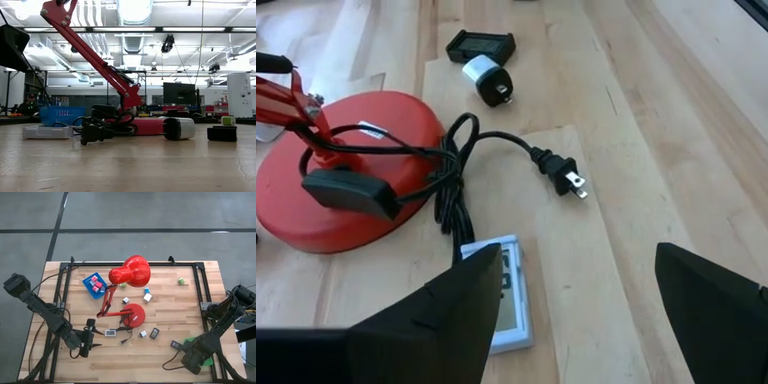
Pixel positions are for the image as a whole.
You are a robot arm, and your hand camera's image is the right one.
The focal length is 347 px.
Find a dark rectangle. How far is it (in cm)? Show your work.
Position in the image: (481, 46)
Endpoints: (446, 46), (514, 49)
Apparent span = √((514 − 446)² + (49 − 46)²) = 68 px
Actual span ≈ 6.9 cm
Depth = focal length × actual span ÷ apparent span = 347 × 6.9 ÷ 68 = 35.2 cm
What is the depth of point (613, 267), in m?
0.20
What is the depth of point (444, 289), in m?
0.07
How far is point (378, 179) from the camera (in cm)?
20.1
